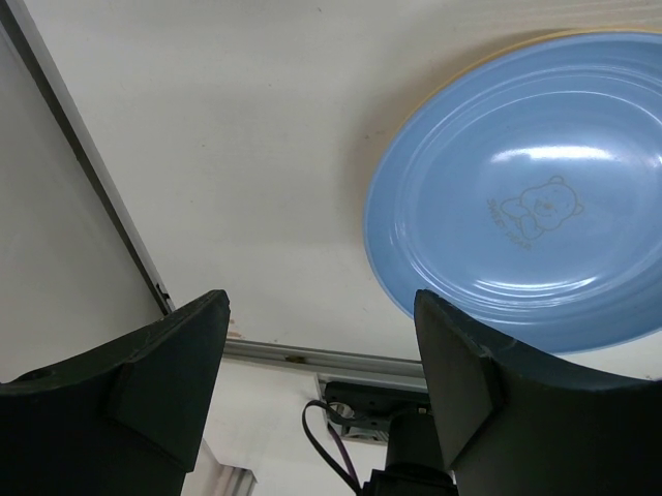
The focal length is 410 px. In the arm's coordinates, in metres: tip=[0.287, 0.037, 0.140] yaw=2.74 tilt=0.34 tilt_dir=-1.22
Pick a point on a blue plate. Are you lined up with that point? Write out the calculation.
Blue plate: at (513, 206)
Going straight down, the gripper lands at: (372, 159)
Offset right in the image ≈ 0.085 m
Offset up in the image ≈ -0.017 m
Image right, in the arm's axes = (cos(yaw), sin(yaw)) = (cos(2.74), sin(2.74)) = (-0.920, 0.391)
Image up, in the arm's axes = (-sin(yaw), cos(yaw)) = (-0.391, -0.920)
Move = offset right · image right + offset up · image up = 0.085 · (-0.920, 0.391) + (-0.017) · (-0.391, -0.920) = (-0.072, 0.049) m
Goal = tip + move = (0.287, 0.037) + (-0.072, 0.049) = (0.215, 0.086) m
Distance to move = √((-0.072)² + 0.049²) = 0.087 m
Lined up (within 0.02 m)? 0.087 ≥ 0.02, so no
